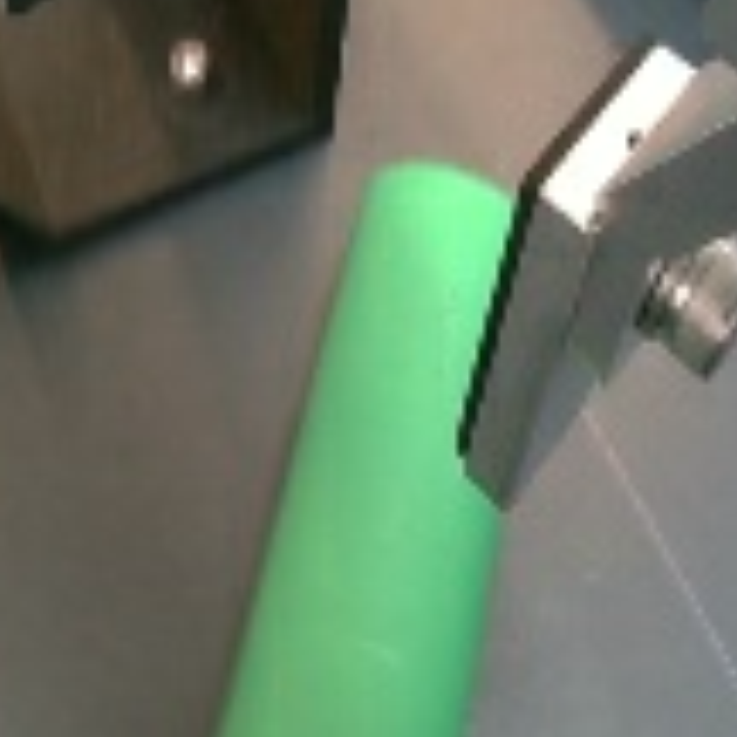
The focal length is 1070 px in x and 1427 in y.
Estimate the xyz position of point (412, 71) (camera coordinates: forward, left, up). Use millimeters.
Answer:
(295, -11, 61)

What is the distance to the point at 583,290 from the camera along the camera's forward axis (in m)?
0.114

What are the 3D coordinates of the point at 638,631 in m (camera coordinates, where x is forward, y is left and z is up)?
(0.233, -0.055, -0.041)

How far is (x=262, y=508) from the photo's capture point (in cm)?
23.3

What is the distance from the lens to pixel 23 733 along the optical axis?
0.205 meters

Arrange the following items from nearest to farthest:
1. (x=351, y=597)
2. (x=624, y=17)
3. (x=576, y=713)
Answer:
(x=351, y=597) → (x=576, y=713) → (x=624, y=17)

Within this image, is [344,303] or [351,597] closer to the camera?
[351,597]

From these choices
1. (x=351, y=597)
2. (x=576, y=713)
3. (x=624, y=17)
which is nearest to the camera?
(x=351, y=597)

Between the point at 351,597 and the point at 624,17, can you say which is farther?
the point at 624,17

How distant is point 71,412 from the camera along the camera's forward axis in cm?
23.7

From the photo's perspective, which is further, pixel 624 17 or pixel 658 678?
pixel 624 17

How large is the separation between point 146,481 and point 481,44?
137 mm

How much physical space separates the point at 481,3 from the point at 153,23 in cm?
9.4

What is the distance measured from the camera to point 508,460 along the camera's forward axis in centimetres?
13.2

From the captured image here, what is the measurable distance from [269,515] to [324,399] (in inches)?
1.02

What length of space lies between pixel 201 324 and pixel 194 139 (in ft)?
0.127

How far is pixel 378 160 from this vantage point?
11.03 inches

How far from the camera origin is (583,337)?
11.7cm

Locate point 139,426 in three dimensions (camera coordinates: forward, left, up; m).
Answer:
(0.238, 0.052, -0.010)

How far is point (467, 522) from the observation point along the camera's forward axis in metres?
0.208

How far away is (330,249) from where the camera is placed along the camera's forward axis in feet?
0.872

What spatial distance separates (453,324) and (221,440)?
0.056m

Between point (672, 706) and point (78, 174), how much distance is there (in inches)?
6.37
